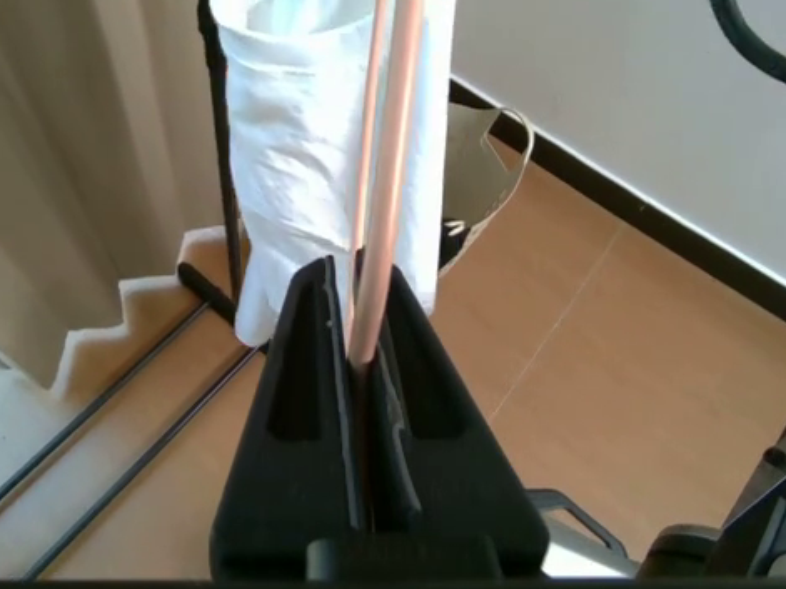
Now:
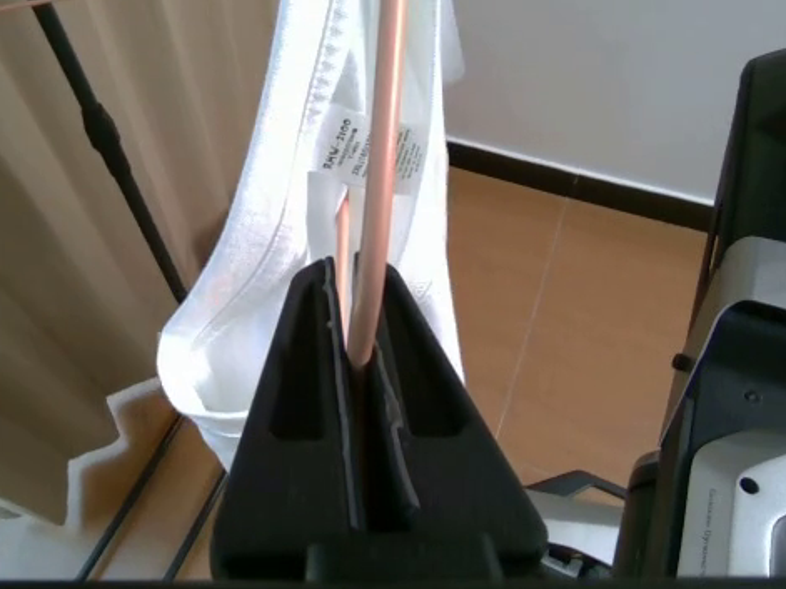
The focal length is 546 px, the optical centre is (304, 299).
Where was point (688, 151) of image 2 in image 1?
[770, 215]
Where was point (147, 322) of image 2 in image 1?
[180, 220]
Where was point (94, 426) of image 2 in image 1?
[101, 306]
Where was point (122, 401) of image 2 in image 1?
[133, 289]
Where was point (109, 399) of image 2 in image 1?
[121, 284]
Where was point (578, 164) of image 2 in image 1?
[652, 193]
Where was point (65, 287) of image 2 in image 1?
[115, 162]
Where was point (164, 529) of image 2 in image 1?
[142, 422]
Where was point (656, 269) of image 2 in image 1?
[689, 321]
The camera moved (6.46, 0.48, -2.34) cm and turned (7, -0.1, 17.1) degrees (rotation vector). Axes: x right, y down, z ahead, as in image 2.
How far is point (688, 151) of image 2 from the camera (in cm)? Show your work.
Match in image 1: (770, 215)
Lens distortion: small
Without the rotation = (770, 215) rotated by (-7, 0.1, -17.1) degrees = (725, 152)
Disparity in x = 725 - 688 = 37 px
Pixels from centre = 725 - 304 = 421 px
Depth = (focal length · move right - pixels from centre · move ahead) / disparity = (546 · 6.46 - 421 · (-2.34)) / 37 = (3527.16 - (-985.14)) / 37 = 4512.3 / 37 = 122.0 cm
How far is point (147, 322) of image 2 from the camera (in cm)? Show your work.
Match in image 1: (180, 220)
Lens distortion: small
Without the rotation = (180, 220) rotated by (-7, 0.1, -17.1) degrees = (174, 326)
Disparity in x = 174 - 147 = 27 px
Pixels from centre = 174 - 304 = -130 px
Depth = (focal length · move right - pixels from centre · move ahead) / disparity = (546 · 6.46 - (-130) · (-2.34)) / 27 = (3527.16 - 304.2) / 27 = 3222.96 / 27 = 119.4 cm
